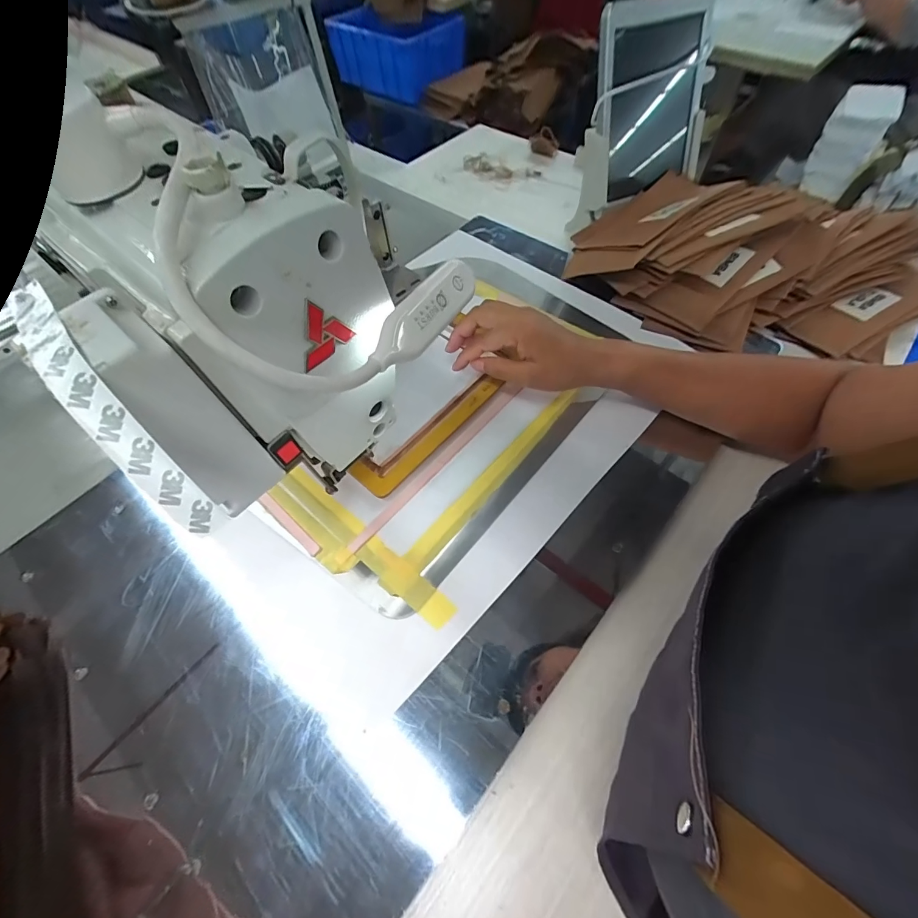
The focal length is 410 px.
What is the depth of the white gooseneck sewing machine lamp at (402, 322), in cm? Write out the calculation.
Edges: (107, 108), (382, 373)
Real size ≈ 19.7 cm
Size in the image = √((382 - 107)² + (373 - 108)²) = 382 px
Depth = focal length · real size / size in the image = 410 · 19.7 / 382 = 21.1 cm
